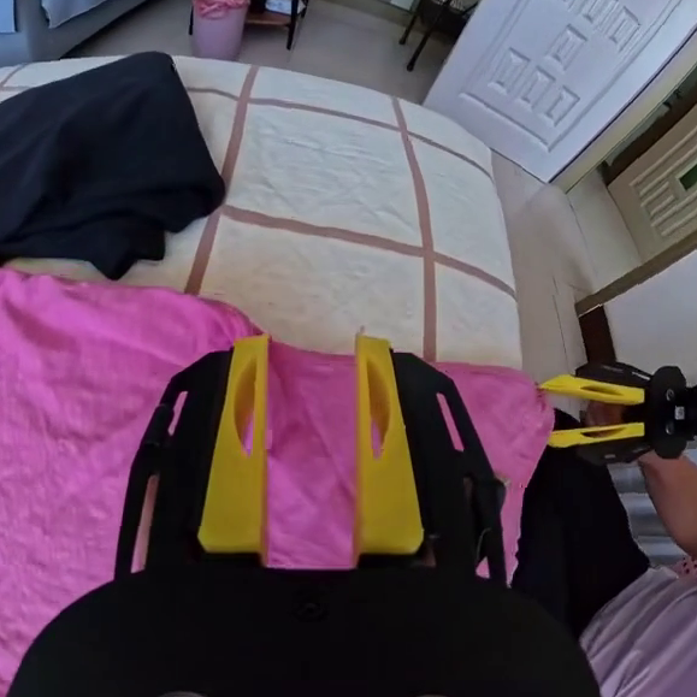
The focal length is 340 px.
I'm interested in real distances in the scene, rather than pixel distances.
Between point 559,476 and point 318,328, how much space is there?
37.0cm

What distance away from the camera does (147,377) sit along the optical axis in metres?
0.184

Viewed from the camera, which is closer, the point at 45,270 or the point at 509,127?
the point at 45,270

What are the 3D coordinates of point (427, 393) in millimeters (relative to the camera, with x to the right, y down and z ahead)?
(24, 13, 100)

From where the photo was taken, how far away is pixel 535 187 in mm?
1569

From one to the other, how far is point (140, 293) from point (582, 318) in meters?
1.571

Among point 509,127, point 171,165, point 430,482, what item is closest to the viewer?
point 430,482

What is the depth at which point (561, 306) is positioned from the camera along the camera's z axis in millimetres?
1306

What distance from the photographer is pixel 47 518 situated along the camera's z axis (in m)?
0.135

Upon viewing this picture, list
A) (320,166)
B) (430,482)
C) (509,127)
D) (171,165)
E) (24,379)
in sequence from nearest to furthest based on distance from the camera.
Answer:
1. (430,482)
2. (24,379)
3. (171,165)
4. (320,166)
5. (509,127)

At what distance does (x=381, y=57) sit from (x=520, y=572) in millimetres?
2325

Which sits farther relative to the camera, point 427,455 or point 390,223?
point 390,223

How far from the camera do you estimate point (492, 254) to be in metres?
0.327

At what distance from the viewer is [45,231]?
0.170 meters

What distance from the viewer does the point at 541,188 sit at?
1591 millimetres

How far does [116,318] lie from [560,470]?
1.635 feet

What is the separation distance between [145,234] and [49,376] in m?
0.117

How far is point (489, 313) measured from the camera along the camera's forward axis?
29.5cm

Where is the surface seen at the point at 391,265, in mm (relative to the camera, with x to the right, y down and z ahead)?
(36, -67, 273)

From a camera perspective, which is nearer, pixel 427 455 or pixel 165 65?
pixel 427 455

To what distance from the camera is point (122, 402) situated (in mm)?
174

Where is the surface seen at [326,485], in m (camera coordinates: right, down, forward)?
(-0.012, 0.086, 0.201)

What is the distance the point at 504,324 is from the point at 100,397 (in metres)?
0.327
